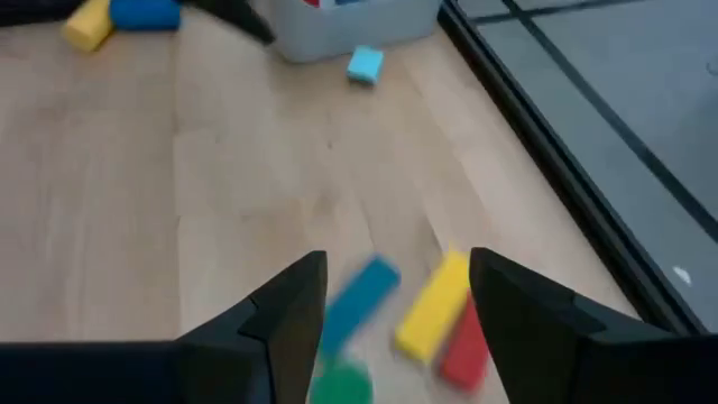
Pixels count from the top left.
Question: For alignment with the small blue block at (367, 57), what lateral step should the arm take?
Answer: Left by 0.6 centimeters

Question: How far ahead of the fingertips, along the approach axis, is the small blue block at (367, 57)?
A. 29.8 centimeters
B. 57.1 centimeters
Answer: A.

Question: To center the yellow block at (430, 320) on the gripper's axis, what sideways and vertical motion is required?
A. right by 3.1 centimeters, then down by 9.2 centimeters
B. left by 3.1 centimeters, then down by 9.2 centimeters
C. right by 3.1 centimeters, then up by 9.2 centimeters
D. left by 3.1 centimeters, then up by 9.2 centimeters
Answer: A.

Question: what's the forward distance to the yellow block at (430, 320) from the fingertips along the approach axis
A. 9.1 centimeters
B. 4.2 centimeters
Answer: A.

Question: Estimate the vertical offset, in the gripper frame, from the end-effector axis to the small blue block at (367, 57).
A. down by 6.5 centimeters
B. up by 6.5 centimeters
Answer: B.

